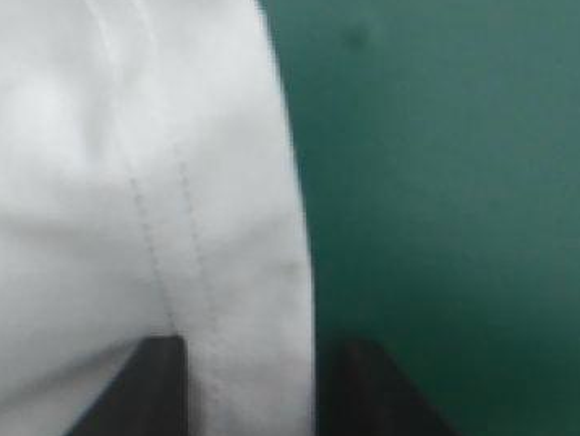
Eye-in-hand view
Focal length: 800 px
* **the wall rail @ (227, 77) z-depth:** No wall rail in view
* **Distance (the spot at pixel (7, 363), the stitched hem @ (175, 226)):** 3.3 cm
